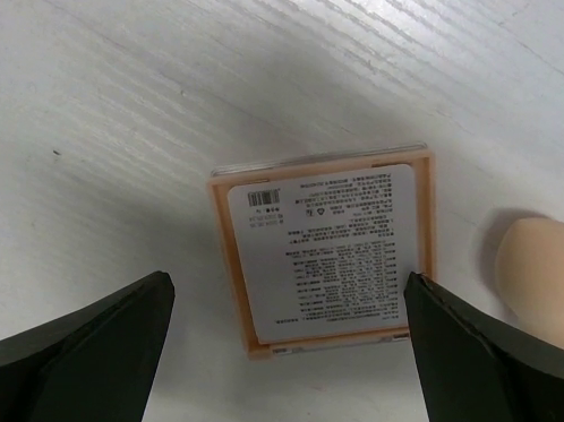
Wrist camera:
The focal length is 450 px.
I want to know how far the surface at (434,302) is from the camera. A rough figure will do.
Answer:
I'd estimate 12cm.
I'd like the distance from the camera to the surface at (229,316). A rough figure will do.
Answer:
I'd estimate 17cm.
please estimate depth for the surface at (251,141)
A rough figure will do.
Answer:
Close to 14cm.
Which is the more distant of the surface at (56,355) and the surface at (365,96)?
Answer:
The surface at (365,96) lies farther out.
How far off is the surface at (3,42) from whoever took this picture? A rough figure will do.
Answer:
It's about 14cm away.
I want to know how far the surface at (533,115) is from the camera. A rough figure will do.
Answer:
Somewhere near 14cm.
